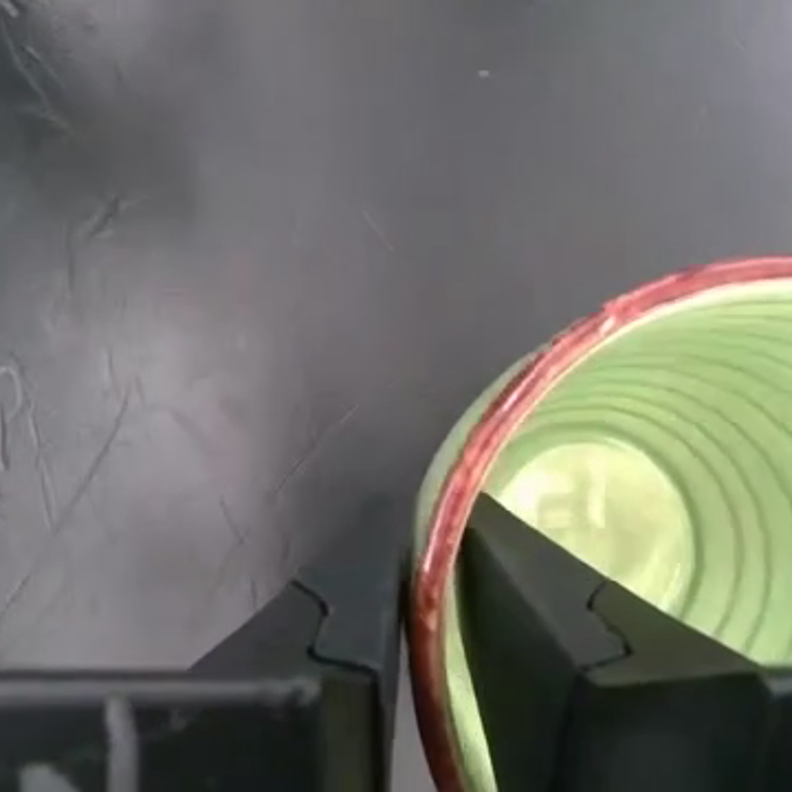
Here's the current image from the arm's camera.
How far is the green mug at (x=777, y=438) in front of your fingers, counting only the gripper's forward direction? Roughly 3.4 centimetres
Lining up with the green mug at (x=777, y=438) — what's the left/right and up/down move for the gripper? 7.2 centimetres right / 0.0 centimetres up
